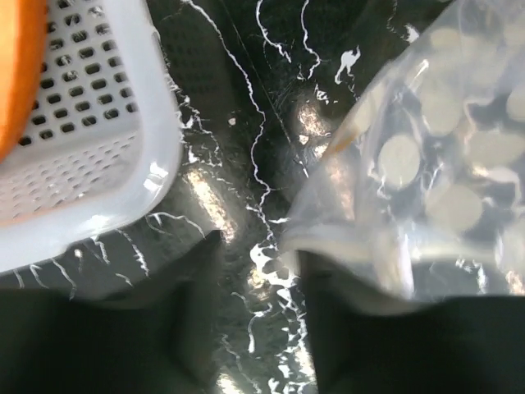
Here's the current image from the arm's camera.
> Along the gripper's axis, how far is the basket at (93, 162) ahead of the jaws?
4.9 cm.
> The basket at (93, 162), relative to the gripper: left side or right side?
Left.
